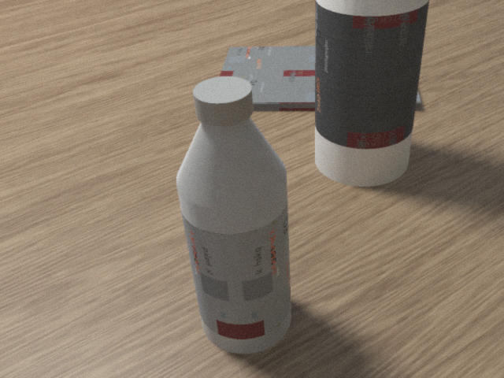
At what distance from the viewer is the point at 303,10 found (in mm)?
868

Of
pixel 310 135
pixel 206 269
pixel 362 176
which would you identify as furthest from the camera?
pixel 310 135

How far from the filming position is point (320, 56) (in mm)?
453

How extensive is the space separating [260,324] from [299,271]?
81mm

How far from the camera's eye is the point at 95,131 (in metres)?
0.61

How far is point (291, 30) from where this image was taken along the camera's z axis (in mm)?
805

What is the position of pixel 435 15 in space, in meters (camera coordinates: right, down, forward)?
(0.271, -0.256, 0.816)

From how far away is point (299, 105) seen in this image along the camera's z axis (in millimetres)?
608

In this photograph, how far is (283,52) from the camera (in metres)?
0.72

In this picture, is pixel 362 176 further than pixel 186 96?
No

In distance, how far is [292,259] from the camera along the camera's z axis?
16.84 inches

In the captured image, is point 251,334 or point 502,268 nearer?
point 251,334

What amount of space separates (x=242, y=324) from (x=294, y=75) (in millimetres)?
390

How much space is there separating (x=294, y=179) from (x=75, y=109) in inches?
11.65

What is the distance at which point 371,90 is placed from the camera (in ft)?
1.44

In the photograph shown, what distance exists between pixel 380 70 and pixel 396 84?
0.067 ft

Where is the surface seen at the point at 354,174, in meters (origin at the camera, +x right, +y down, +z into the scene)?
(0.091, -0.013, 0.490)

